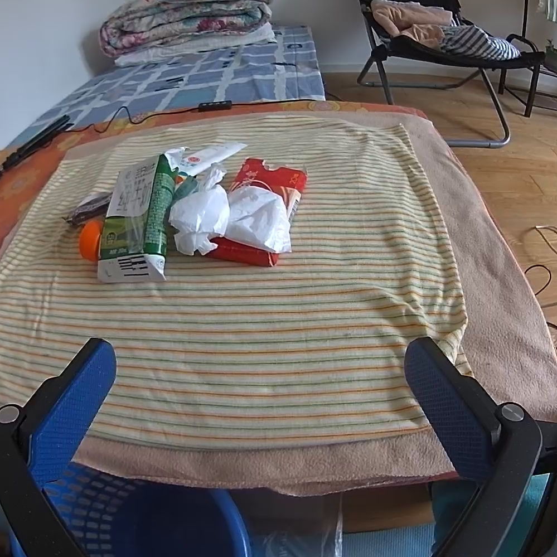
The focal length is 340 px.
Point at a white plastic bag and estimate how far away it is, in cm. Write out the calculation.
Location: (200, 216)
Endpoints: (169, 214), (229, 206)
Size in the image = √((229 - 169)² + (214 - 206)²) = 61 px
Physical size ≈ 5.4 cm
Distance from the camera = focal length · physical size / size in the image = 340 · 5.4 / 61 = 30.1 cm
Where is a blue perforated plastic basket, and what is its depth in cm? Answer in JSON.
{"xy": [132, 518], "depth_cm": 34.7}
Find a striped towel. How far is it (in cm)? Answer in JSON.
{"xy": [232, 354], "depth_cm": 26.4}
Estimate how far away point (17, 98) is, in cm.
87.8
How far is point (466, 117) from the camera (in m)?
1.22
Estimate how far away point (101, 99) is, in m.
0.93
